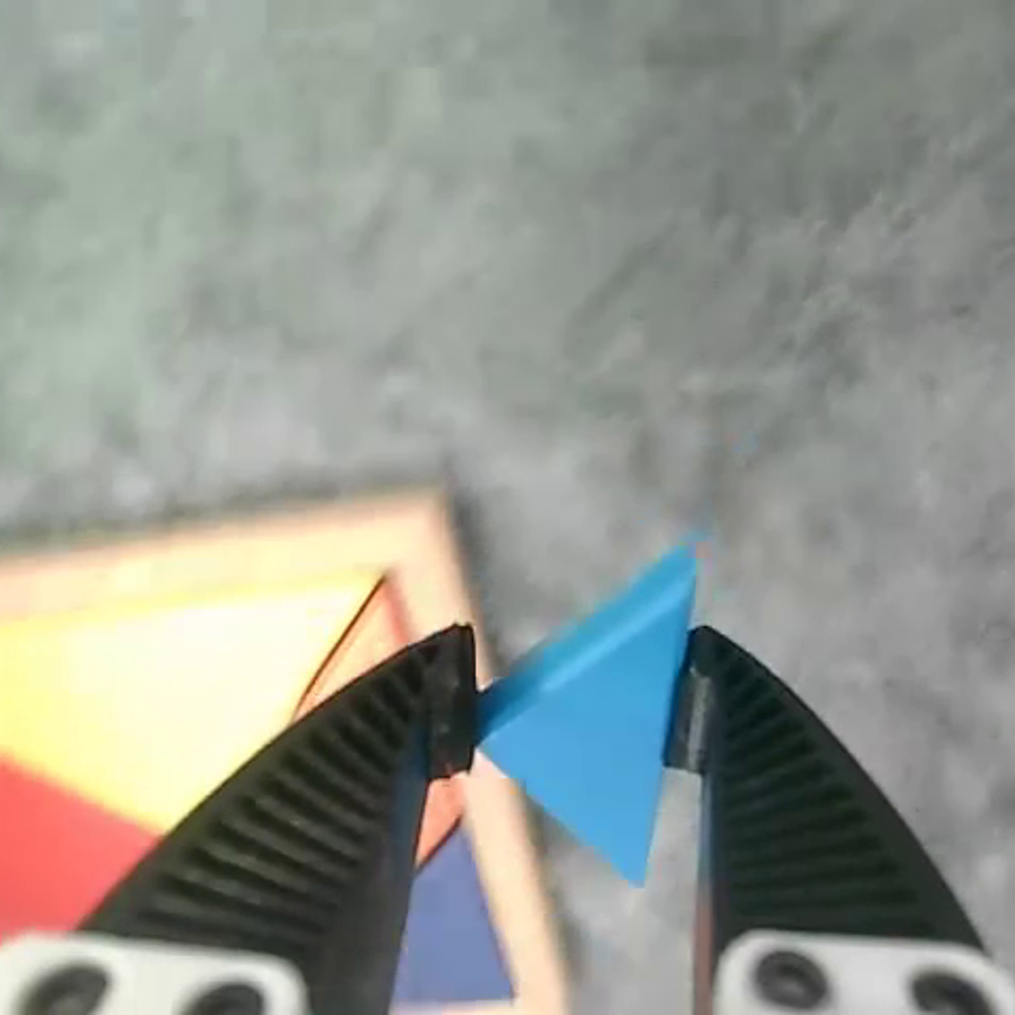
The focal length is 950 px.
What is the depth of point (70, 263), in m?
0.139
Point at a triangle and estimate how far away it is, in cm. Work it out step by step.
Location: (586, 717)
Edges: (493, 683), (670, 715)
Size in the image = sqrt((670 - 493)^2 + (715 - 683)^2) = 180 px
Physical size: about 2.3 cm
Distance = focal length * physical size / size in the image = 950 * 2.3 / 180 = 12.1 cm
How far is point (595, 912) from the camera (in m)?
0.193
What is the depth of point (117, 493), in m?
0.155
